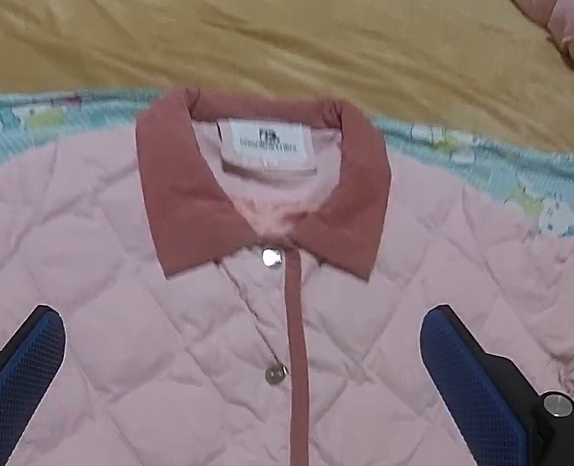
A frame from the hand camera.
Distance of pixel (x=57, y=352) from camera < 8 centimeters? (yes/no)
No
